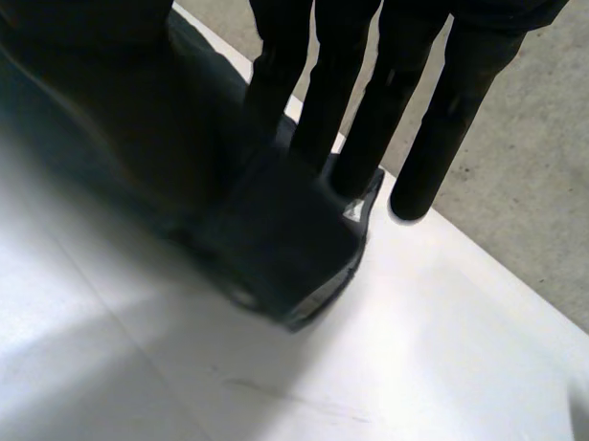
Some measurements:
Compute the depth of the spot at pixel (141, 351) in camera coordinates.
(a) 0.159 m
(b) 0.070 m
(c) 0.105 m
(a) 0.159 m
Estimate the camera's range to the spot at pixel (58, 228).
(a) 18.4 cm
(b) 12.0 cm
(a) 18.4 cm
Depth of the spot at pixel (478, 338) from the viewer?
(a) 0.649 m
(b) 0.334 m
(b) 0.334 m
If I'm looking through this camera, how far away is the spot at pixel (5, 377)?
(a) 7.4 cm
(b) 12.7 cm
(b) 12.7 cm
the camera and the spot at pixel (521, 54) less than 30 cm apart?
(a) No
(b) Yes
(a) No
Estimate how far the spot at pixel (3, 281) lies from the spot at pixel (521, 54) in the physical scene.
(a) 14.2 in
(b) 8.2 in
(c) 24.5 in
(c) 24.5 in
